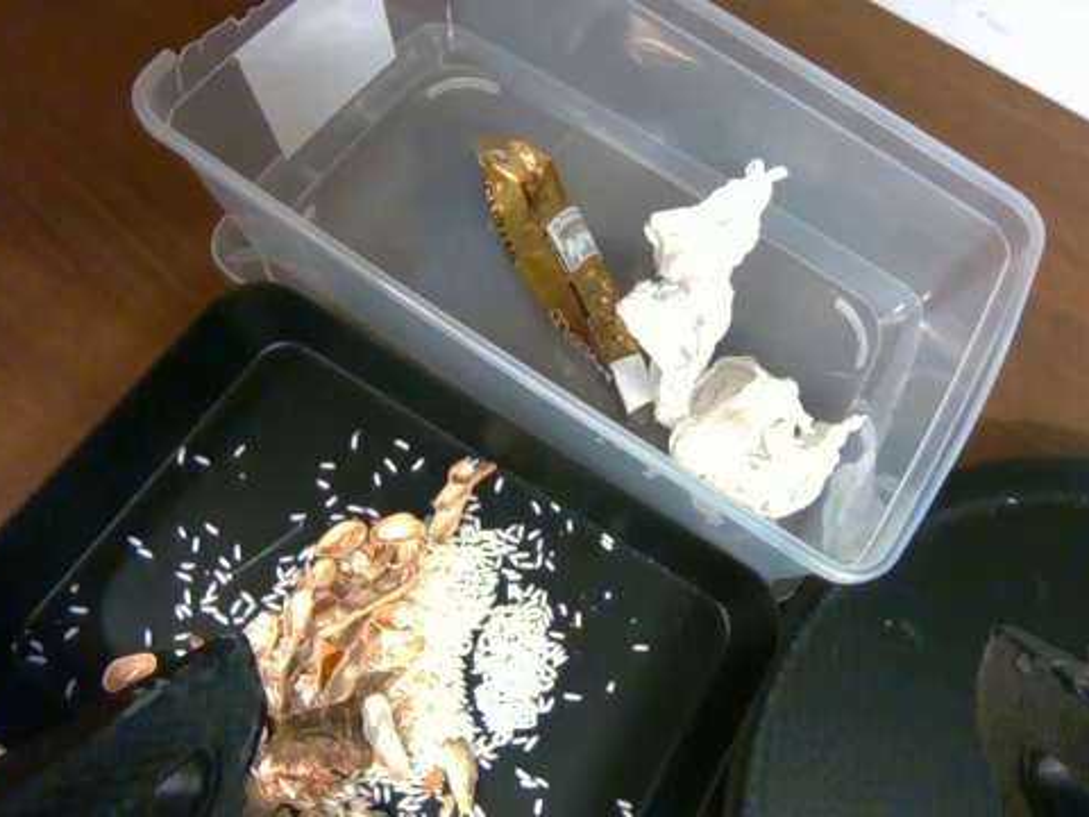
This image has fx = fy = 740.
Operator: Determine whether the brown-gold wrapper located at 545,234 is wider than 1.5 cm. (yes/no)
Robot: Yes
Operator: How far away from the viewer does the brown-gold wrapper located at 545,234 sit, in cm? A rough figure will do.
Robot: About 36 cm
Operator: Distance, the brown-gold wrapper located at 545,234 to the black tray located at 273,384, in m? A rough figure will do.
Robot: About 0.14 m
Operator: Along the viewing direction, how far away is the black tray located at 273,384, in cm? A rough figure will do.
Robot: About 33 cm
